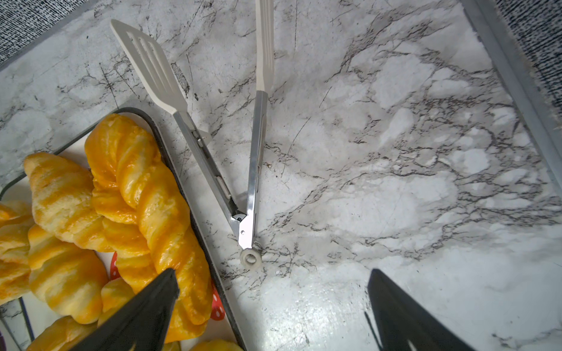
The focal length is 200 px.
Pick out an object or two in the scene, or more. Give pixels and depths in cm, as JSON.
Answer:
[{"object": "glossy golden-orange fake bread", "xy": [144, 187], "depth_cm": 19.2}]

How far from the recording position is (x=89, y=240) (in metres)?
0.22

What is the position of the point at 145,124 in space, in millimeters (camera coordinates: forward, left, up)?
(226, 157, 56)

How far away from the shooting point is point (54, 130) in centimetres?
26.5

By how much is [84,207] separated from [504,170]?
0.42 metres

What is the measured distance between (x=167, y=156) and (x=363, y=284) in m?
0.24

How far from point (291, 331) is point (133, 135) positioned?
25.4 centimetres

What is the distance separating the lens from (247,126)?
224 millimetres

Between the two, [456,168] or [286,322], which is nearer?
[456,168]

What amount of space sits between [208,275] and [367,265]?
161mm

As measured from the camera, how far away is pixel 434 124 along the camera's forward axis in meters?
0.20

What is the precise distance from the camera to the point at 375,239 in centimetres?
20.5

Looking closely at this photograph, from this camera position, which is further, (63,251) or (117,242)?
(63,251)

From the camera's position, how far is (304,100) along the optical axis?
0.21m

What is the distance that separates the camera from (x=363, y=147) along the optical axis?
20.6 cm

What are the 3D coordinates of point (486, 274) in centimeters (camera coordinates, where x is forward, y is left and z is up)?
(19.2, -18.5, -8.3)

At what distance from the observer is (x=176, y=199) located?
0.20 m
